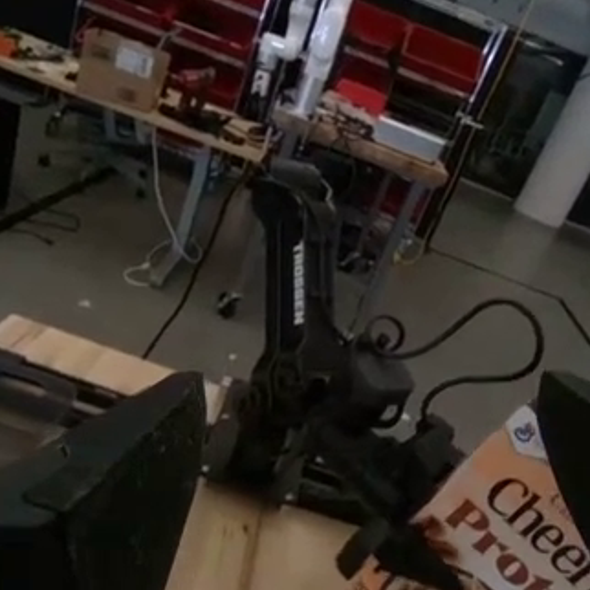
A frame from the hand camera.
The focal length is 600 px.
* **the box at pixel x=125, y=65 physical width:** 0.37 meters
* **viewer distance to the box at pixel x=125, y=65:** 2.57 meters
